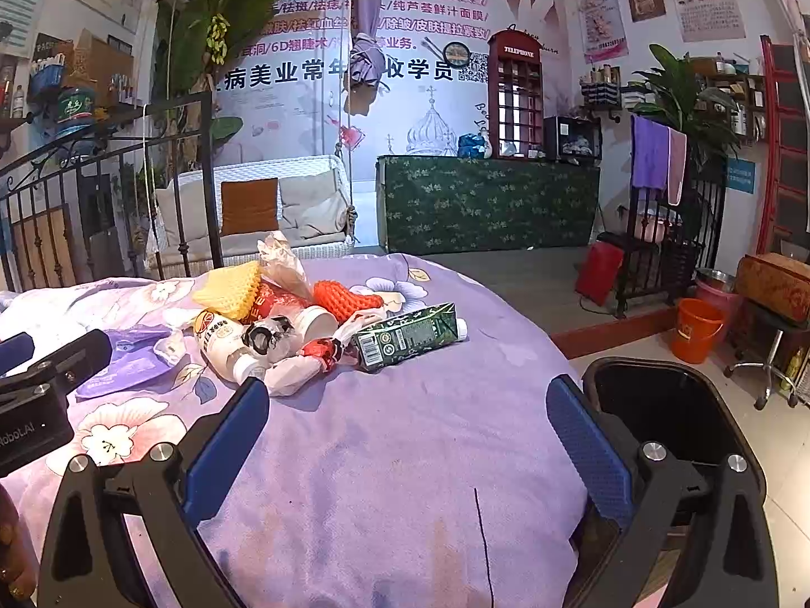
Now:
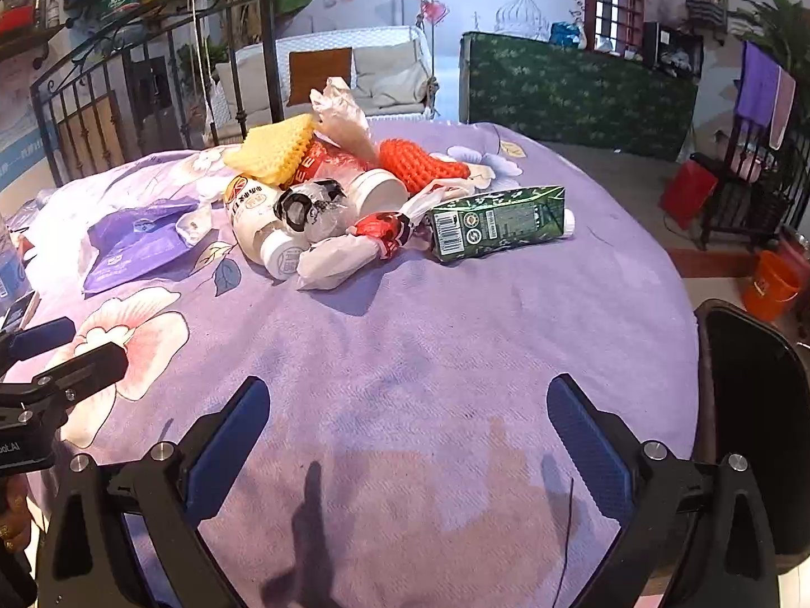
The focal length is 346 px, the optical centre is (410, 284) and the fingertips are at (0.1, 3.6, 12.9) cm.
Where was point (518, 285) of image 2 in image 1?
[425, 380]
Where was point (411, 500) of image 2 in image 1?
[368, 516]
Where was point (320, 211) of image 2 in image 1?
[277, 340]
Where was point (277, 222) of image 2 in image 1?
[244, 348]
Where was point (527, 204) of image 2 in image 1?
[426, 321]
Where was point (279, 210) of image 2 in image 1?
[246, 339]
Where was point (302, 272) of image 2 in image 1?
[269, 383]
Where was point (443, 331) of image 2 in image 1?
[374, 414]
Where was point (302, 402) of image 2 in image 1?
[283, 465]
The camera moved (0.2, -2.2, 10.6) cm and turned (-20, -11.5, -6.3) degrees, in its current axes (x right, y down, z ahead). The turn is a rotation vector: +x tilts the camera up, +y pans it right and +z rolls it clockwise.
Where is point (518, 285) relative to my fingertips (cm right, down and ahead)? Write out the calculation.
In image 1: (425, 380)
Lens distortion: too large to triangulate
Estimated depth ≈ 25.6 cm
Right of the camera ≈ 8.3 cm
Down from the camera ≈ 0.1 cm
Offset = (right, down, depth) - fingertips = (8.3, 0.1, 25.6) - (0.1, 3.6, 12.9) = (8.2, -3.5, 12.7) cm
Between the fingers? no
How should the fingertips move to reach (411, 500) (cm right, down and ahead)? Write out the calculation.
In image 1: (368, 516)
Lens distortion: too large to triangulate
Estimated depth ≈ 14.4 cm
Right of the camera ≈ 0.1 cm
Down from the camera ≈ 10.5 cm
Offset = (right, down, depth) - fingertips = (0.1, 10.5, 14.4) - (0.1, 3.6, 12.9) = (0.0, 6.9, 1.5) cm
Between the fingers? no
